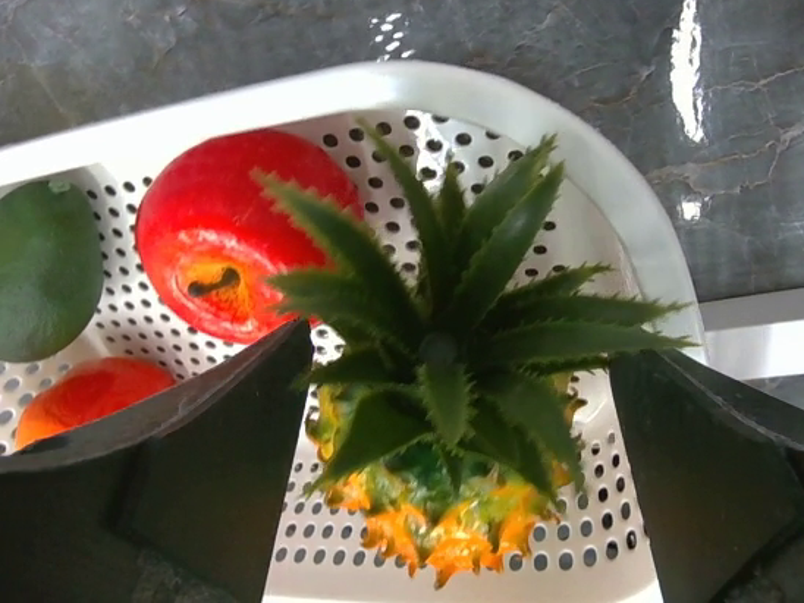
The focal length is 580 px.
Question: Would the white basket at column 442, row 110 remain out ahead of the end effector after it moves 1cm forward? True or false?
Answer: True.

Question: what sideways move puts the gripper in line with the white basket?
Answer: Left by 0.3cm.

